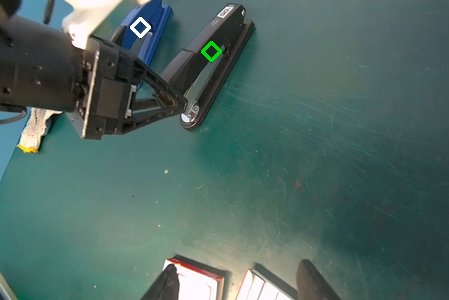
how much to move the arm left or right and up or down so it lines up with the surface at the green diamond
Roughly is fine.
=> The offset is 0.02 meters left and 0.08 meters up.
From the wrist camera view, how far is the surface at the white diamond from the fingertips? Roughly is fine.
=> About 0.36 meters straight-line.
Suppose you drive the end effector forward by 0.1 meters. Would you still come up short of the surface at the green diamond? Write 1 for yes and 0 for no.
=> 1
